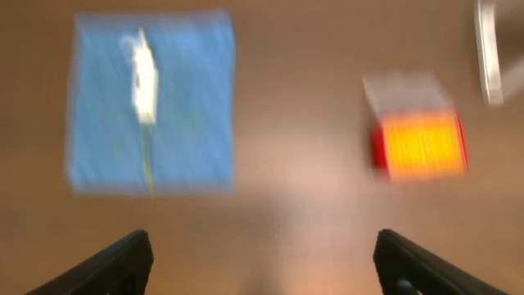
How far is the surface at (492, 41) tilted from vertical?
~89°
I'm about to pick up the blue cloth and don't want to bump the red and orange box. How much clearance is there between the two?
~24.8 centimeters
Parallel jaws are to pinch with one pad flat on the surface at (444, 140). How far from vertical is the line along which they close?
~2°
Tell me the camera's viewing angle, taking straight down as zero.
~9°
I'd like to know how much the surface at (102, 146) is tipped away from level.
~0°
